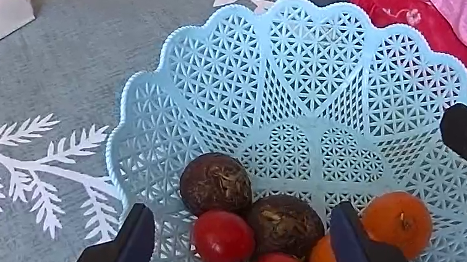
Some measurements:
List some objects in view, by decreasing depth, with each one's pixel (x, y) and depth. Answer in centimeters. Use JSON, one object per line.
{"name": "dark brown round fruit", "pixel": [212, 181], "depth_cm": 18.3}
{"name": "dark brown round fruit", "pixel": [287, 224], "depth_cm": 17.2}
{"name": "orange citrus fruit", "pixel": [400, 220], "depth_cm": 16.8}

